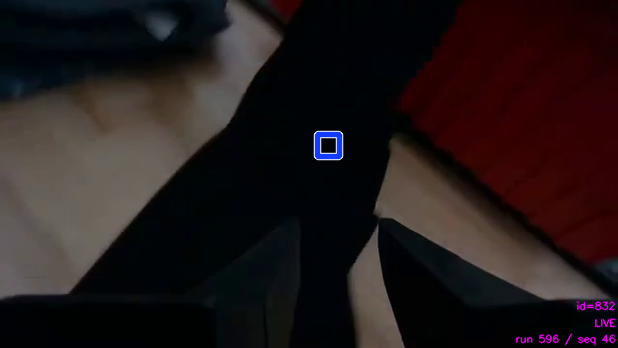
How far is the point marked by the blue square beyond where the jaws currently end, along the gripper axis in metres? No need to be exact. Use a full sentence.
In the gripper's forward direction, the gap from the tips to the point marked by the blue square measures 0.21 meters.
